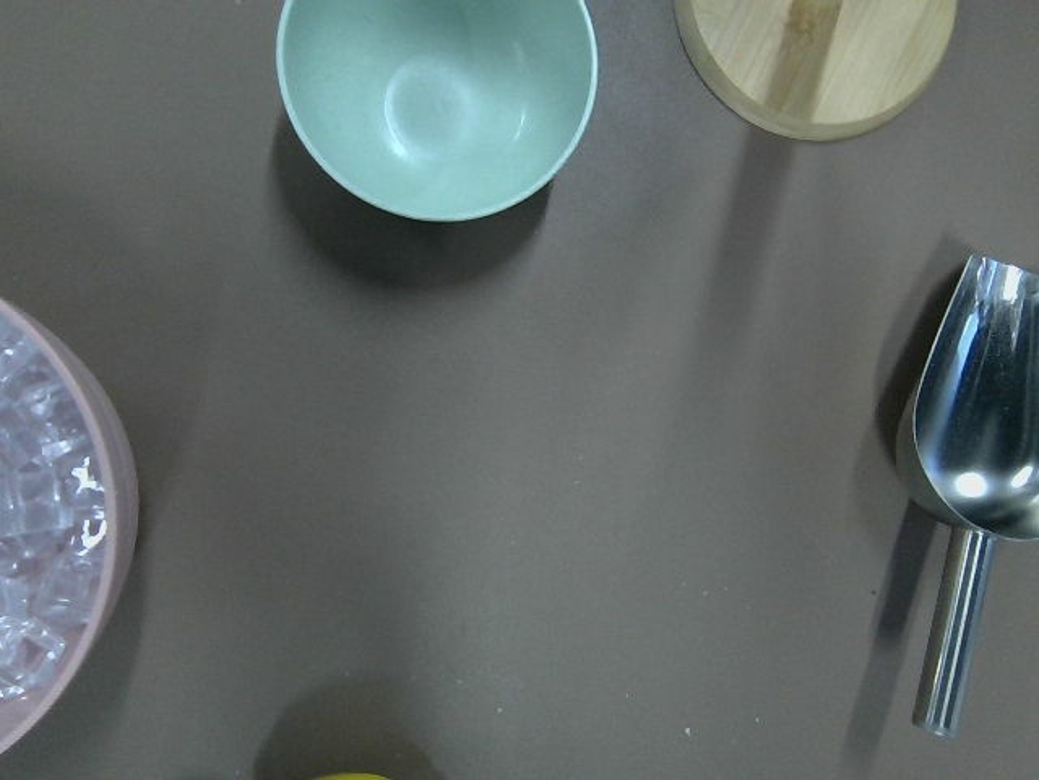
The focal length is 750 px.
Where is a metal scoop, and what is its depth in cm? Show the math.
Pixel: (968, 434)
Opposite edges: (968, 260), (968, 673)
Apparent size = 673 - 260 = 413 px
True size: about 19.8 cm
Depth = focal length * true size / apparent size = 750 * 19.8 / 413 = 36.0 cm
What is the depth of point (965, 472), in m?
0.37
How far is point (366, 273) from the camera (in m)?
0.37
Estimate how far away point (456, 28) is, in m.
0.36
